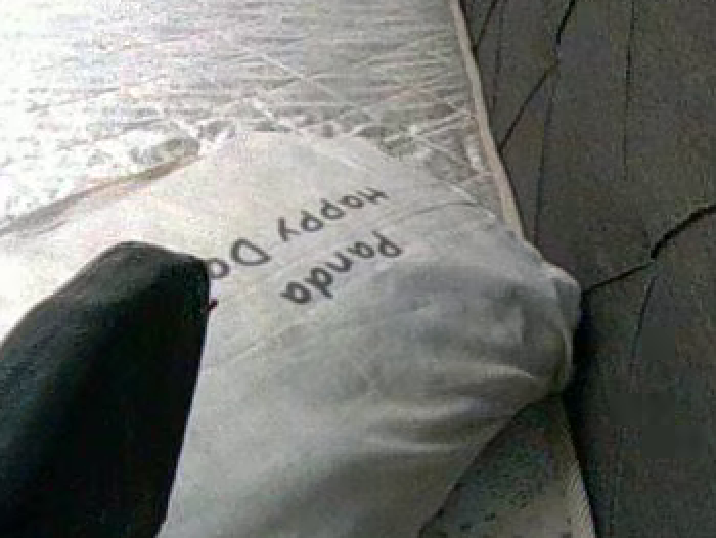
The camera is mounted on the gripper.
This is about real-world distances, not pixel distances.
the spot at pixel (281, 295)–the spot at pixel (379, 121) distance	51.9 centimetres
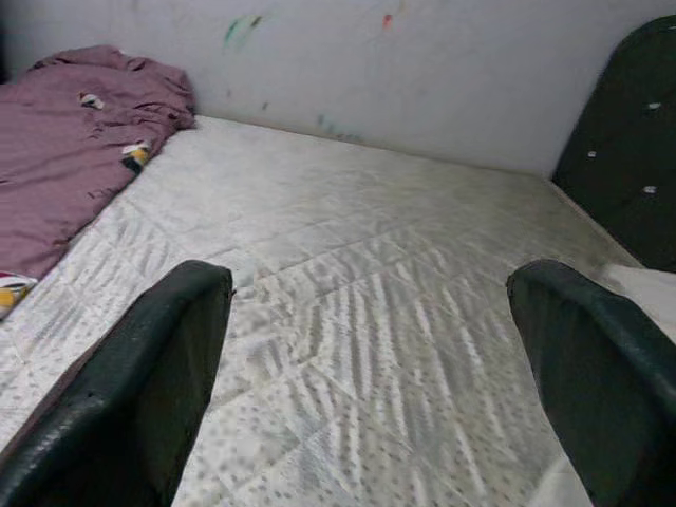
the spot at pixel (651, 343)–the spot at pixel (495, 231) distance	105.1 centimetres
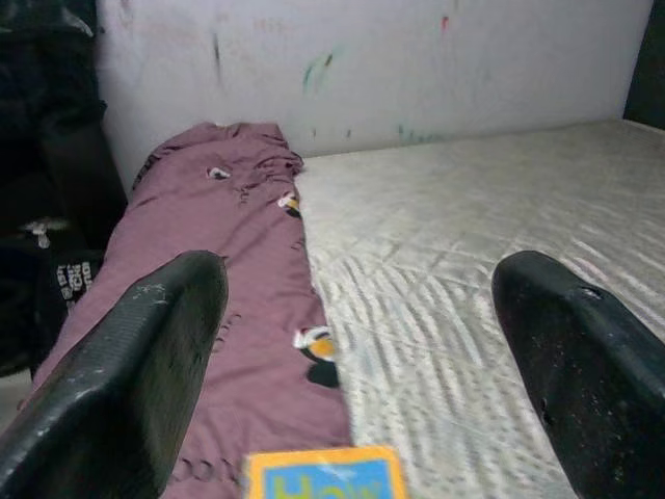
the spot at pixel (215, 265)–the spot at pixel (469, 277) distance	71.3 centimetres
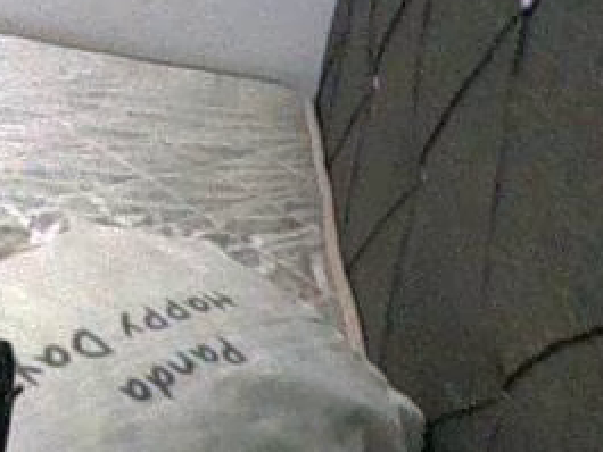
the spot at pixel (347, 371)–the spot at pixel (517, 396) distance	12.4 centimetres
